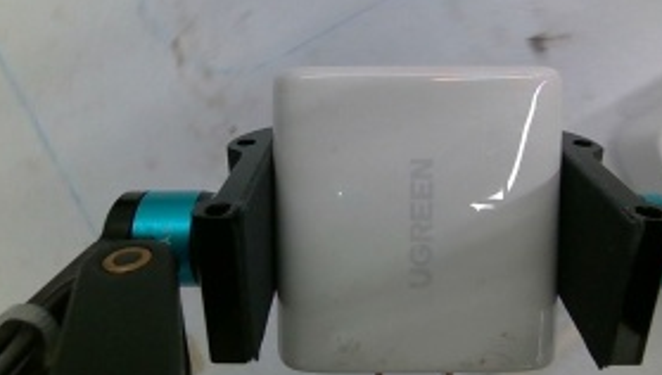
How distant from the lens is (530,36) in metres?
0.18

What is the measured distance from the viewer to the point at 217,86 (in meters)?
0.18

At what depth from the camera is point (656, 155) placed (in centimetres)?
15.0

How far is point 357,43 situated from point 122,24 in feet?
0.28

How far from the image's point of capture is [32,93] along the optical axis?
0.619 ft

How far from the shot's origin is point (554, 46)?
0.17 meters

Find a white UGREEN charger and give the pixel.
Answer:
(418, 221)

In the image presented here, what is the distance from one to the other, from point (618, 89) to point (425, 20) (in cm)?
7.2

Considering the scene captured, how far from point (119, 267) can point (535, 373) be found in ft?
0.52

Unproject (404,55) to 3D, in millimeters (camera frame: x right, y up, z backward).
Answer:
(26, 47, -179)

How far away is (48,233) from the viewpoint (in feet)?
0.62

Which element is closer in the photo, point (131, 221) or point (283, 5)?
point (131, 221)

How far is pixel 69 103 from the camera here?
7.39 inches

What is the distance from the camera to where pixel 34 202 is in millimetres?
190

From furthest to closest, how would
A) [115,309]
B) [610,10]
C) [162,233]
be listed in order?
[610,10] > [162,233] > [115,309]

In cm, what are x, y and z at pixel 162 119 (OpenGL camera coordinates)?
(-5.9, 2.4, -18.6)

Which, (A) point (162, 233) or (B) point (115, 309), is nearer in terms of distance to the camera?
(B) point (115, 309)

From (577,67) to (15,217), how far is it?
0.21m
